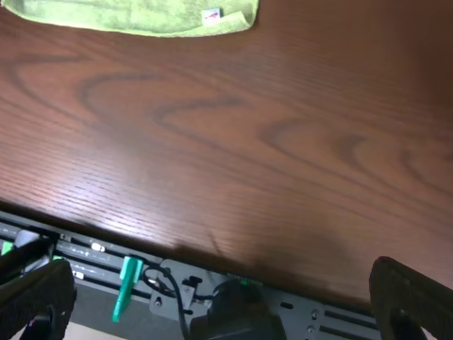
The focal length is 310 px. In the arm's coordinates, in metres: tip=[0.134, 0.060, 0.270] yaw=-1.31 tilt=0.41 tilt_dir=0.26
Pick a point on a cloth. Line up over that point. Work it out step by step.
Cloth: pixel (156, 18)
Going straight down, the gripper lands at: (218, 192)
Gap right in the image ≈ -0.076 m
Gap up in the image ≈ 0.210 m
Image right, in the arm's axes = (cos(yaw), sin(yaw)) = (cos(-1.31), sin(-1.31)) = (0.258, -0.966)
Image up, in the arm's axes = (-sin(yaw), cos(yaw)) = (0.966, 0.258)
Move = gap right × image right + gap up × image up = -0.076 × (0.258, -0.966) + 0.210 × (0.966, 0.258) = (0.183, 0.128) m
Goal = tip + move = (0.134, 0.060) + (0.183, 0.128) = (0.317, 0.188) m
Distance to move = √(0.183² + 0.128²) = 0.223 m
Lined up already (within 0.02 m)? 0.223 ≥ 0.02, so no
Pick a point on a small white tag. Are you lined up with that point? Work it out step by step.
Small white tag: pixel (214, 17)
Going straight down, the gripper lands at: (218, 192)
Gap right in the image ≈ -0.004 m
Gap up in the image ≈ 0.208 m
Image right, in the arm's axes = (cos(yaw), sin(yaw)) = (cos(-1.31), sin(-1.31)) = (0.258, -0.966)
Image up, in the arm's axes = (-sin(yaw), cos(yaw)) = (0.966, 0.258)
Move = gap right × image right + gap up × image up = -0.004 × (0.258, -0.966) + 0.208 × (0.966, 0.258) = (0.200, 0.058) m
Goal = tip + move = (0.134, 0.060) + (0.200, 0.058) = (0.334, 0.118) m
Distance to move = √(0.200² + 0.058²) = 0.208 m
Lined up (within 0.02 m)? 0.208 ≥ 0.02, so no
